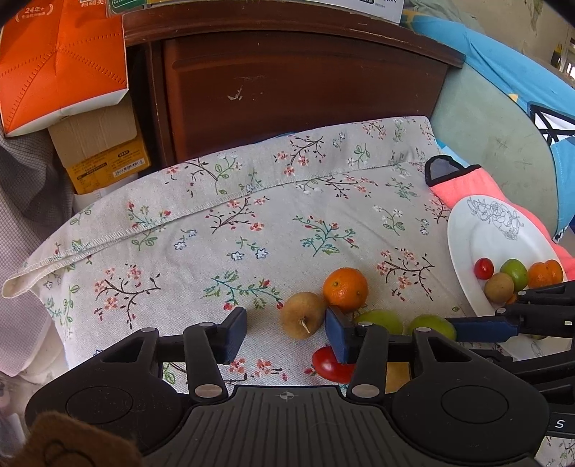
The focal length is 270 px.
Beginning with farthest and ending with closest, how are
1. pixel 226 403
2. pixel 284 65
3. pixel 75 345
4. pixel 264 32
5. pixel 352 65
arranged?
pixel 352 65, pixel 284 65, pixel 264 32, pixel 75 345, pixel 226 403

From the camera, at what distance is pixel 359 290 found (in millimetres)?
165

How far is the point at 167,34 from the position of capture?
0.139 meters

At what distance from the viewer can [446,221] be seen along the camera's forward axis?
25.7 cm

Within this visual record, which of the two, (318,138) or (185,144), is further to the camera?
(318,138)

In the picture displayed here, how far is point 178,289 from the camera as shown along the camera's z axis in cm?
17.8

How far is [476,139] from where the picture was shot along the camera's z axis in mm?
360

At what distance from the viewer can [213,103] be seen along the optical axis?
220 mm

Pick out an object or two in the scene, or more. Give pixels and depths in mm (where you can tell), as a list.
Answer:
- orange [345,289]: 163 mm
- stalk [304,324]: 151 mm
- tomato [331,365]

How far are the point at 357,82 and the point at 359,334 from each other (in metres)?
0.296

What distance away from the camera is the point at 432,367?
6.5 cm

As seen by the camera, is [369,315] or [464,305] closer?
[369,315]

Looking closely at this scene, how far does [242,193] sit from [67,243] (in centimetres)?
17.0

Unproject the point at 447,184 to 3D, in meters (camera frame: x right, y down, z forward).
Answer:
(0.189, -0.076, 0.272)

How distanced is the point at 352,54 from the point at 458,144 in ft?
0.956

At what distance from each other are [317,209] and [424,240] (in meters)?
0.108

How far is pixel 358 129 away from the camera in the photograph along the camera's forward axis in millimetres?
293

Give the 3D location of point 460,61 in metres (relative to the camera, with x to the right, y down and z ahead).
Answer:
(0.295, -0.320, 0.303)
